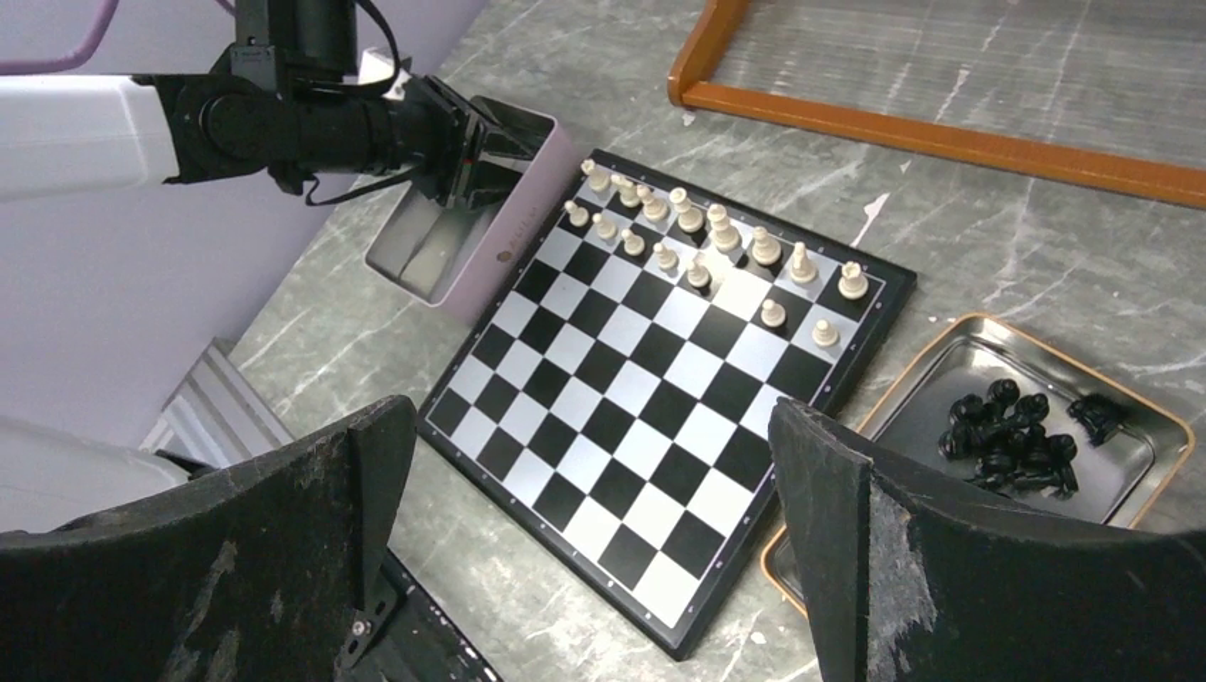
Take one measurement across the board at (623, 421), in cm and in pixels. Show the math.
Real span ~ 28.1 cm
Endpoints: (546, 546), (754, 210)
Span in pixels = sqrt((754 - 546)**2 + (546 - 210)**2) = 395 px
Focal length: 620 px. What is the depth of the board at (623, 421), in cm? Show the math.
Distance from the camera = focal length * real span / span in pixels = 620 * 28.1 / 395 = 44.1 cm
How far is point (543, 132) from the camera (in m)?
0.556
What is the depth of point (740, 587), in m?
0.383
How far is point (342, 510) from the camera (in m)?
0.110
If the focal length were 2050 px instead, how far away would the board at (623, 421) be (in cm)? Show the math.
Distance from the camera = focal length * real span / span in pixels = 2050 * 28.1 / 395 = 145.8 cm
